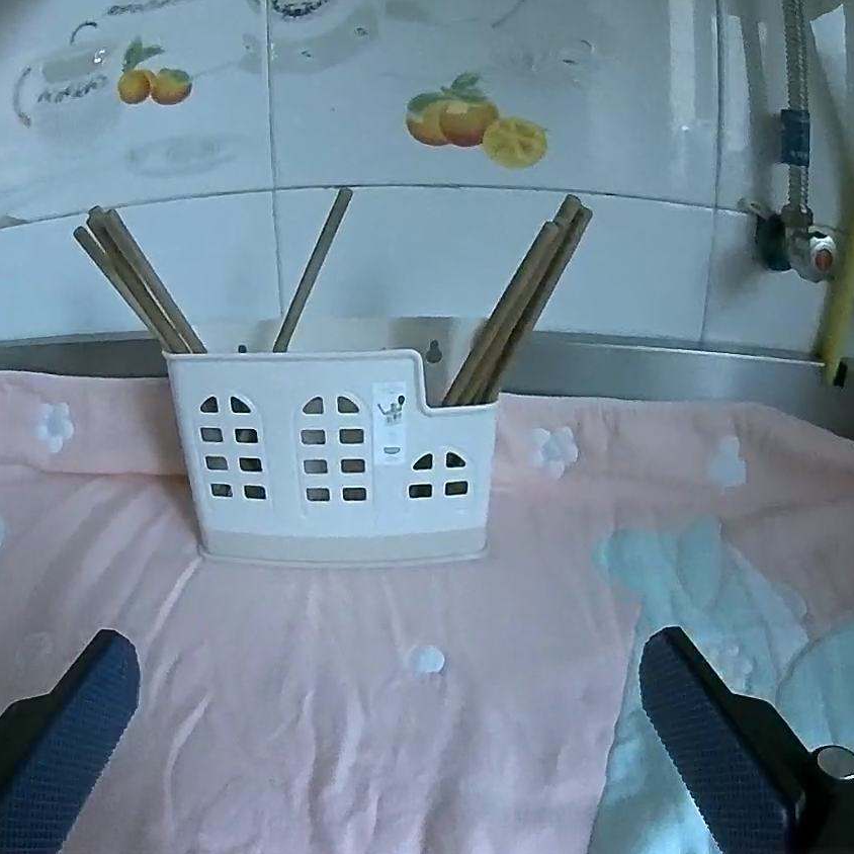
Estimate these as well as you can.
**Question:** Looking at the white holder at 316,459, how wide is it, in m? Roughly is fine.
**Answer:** Around 0.19 m across.

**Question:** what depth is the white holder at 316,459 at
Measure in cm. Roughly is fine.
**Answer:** 36 cm, roughly.

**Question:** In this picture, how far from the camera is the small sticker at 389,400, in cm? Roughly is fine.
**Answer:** The depth is 34 cm.

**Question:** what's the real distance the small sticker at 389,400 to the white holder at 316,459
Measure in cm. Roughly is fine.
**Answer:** Looks like 6 cm.

